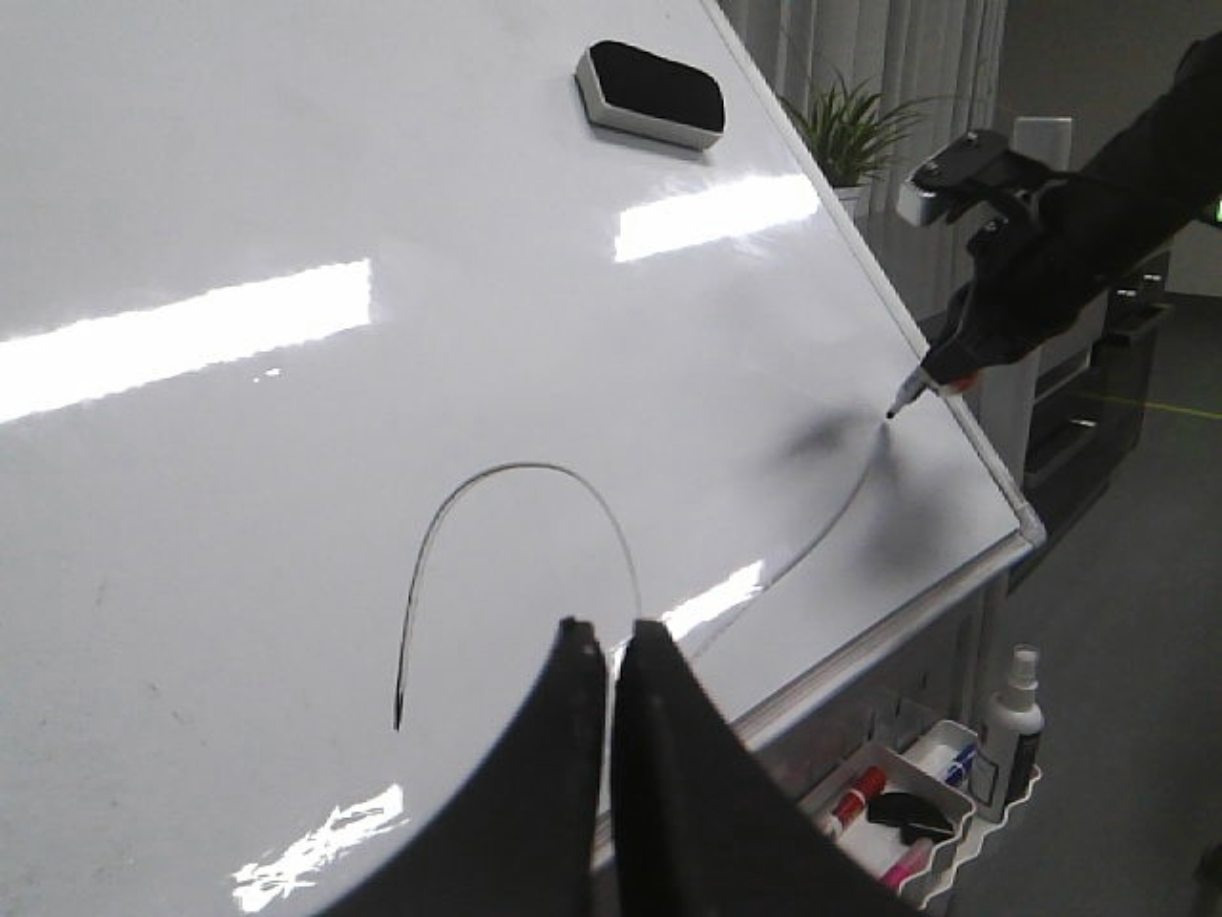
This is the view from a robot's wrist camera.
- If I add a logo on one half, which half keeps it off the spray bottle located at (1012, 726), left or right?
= left
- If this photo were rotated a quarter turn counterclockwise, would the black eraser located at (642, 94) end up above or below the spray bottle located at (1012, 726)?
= below
